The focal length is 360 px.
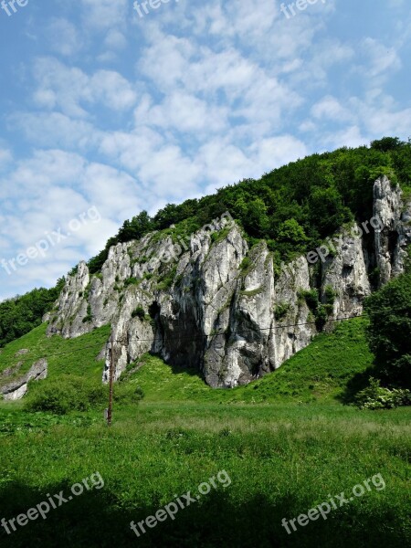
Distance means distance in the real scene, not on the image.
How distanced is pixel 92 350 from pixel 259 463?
61.4 metres

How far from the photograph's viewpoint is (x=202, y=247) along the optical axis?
5981 cm

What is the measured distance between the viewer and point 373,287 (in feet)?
183

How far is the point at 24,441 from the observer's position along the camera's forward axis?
53.3ft

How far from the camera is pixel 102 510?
28.8ft

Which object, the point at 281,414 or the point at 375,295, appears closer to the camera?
the point at 281,414

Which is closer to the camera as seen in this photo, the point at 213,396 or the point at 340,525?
the point at 340,525

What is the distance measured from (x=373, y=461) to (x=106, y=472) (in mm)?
8883

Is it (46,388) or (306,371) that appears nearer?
(46,388)

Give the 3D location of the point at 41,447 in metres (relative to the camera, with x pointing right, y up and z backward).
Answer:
(-6.84, -7.26, -15.20)

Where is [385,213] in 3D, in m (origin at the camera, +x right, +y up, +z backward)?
(27.67, 9.32, -55.91)

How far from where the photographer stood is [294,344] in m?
49.6

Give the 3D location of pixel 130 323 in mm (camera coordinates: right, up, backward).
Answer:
(-13163, -8695, -63656)

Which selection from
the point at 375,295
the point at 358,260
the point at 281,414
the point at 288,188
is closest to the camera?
the point at 281,414

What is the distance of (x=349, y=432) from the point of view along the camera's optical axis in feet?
53.0

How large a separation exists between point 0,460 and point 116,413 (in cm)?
1851

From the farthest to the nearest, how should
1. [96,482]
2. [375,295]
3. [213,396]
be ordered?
1. [213,396]
2. [375,295]
3. [96,482]

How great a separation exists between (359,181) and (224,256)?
28.8m

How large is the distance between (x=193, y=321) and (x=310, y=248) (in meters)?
22.3

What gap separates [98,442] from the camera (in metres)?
16.4

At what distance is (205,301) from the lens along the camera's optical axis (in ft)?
176

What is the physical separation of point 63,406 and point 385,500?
26.5m

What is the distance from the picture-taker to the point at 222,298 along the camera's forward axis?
5306cm
